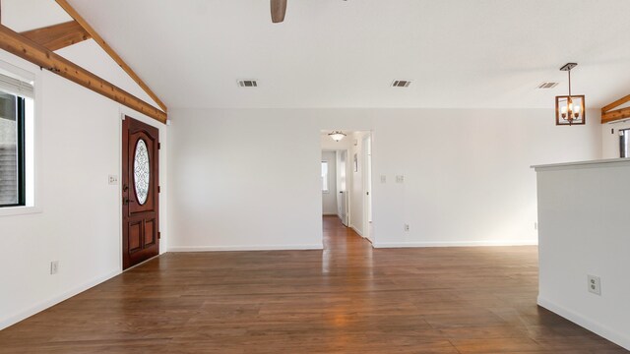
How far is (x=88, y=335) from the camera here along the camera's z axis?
7.07ft

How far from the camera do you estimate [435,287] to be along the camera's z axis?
10.1 ft

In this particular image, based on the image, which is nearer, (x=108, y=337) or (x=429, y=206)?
(x=108, y=337)

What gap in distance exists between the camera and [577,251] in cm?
228

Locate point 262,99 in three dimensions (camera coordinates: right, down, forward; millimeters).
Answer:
(-876, -1285, 4645)

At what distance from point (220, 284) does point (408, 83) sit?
3.80 metres

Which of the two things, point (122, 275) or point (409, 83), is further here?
point (409, 83)

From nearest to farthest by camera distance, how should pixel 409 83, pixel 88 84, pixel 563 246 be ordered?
1. pixel 563 246
2. pixel 88 84
3. pixel 409 83

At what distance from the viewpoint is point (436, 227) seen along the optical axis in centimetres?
500

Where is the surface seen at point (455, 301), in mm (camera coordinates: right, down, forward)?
(1362, 1209, 2711)

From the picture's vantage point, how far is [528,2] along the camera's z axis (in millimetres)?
2840

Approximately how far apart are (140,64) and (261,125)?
192 cm

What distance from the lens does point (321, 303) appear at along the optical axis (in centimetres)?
268

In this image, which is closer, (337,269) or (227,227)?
(337,269)

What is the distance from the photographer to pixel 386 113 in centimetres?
499

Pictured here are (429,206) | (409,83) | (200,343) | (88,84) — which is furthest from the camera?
(429,206)

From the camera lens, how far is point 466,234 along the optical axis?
5.01 metres

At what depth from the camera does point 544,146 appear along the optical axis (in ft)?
16.6

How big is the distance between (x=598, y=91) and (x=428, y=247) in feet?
12.3

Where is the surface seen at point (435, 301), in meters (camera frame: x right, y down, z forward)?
(1.17, 1.21, 2.71)

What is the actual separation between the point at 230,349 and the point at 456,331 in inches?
66.6

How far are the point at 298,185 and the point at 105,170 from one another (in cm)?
275

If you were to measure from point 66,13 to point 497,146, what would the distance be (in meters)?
6.31
